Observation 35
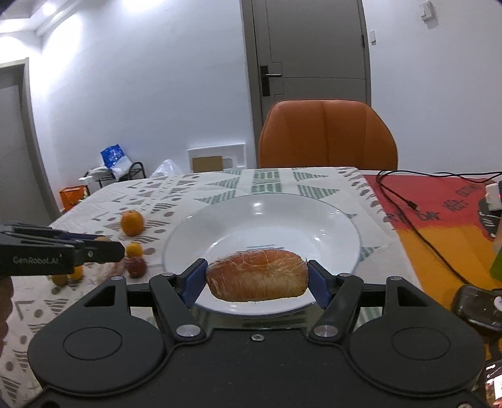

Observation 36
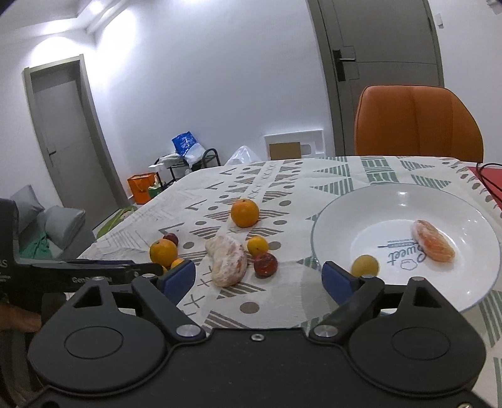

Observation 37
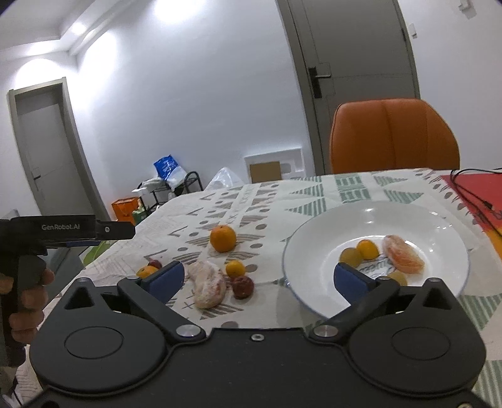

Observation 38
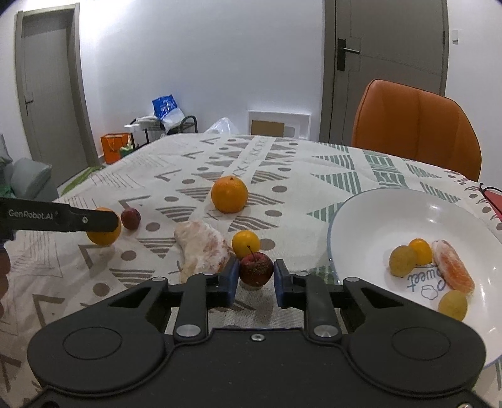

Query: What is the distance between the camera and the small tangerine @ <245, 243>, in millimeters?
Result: 196 millimeters
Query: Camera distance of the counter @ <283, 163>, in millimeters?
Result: 352 millimeters
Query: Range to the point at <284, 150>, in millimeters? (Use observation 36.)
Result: 1743 millimeters
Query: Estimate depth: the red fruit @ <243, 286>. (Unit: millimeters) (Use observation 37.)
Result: 251 millimeters
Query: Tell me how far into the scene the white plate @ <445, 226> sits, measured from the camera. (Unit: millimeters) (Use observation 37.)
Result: 210 millimeters
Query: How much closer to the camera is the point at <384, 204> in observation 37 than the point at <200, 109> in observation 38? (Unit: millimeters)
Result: 1469 millimeters
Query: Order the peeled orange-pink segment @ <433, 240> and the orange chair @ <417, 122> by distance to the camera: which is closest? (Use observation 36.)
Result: the peeled orange-pink segment
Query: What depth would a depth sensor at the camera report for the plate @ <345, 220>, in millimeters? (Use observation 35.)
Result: 254 millimeters
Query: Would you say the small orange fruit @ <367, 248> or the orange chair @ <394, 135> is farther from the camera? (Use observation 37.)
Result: the orange chair
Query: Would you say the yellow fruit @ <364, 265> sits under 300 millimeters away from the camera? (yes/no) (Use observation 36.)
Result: yes
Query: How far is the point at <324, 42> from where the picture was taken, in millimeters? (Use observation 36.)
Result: 1272 millimeters
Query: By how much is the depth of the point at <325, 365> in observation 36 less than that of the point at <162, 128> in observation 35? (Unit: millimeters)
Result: 1674 millimeters
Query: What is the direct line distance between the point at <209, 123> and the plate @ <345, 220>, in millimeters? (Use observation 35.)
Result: 1638 millimeters
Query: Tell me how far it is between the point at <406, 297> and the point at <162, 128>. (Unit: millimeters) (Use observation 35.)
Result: 1966 millimeters
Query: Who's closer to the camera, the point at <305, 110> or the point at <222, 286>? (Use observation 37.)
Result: the point at <222, 286>
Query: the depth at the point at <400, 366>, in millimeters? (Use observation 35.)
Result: 37 millimeters
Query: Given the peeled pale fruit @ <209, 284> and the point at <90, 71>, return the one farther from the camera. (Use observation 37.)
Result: the point at <90, 71>
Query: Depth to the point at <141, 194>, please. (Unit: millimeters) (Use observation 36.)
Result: 2413 millimeters
